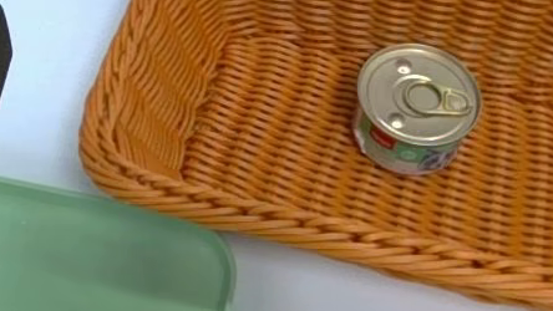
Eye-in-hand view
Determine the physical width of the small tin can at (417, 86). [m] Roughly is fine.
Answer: roughly 0.06 meters
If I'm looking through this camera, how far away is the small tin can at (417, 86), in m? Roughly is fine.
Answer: Its depth is about 0.44 meters.
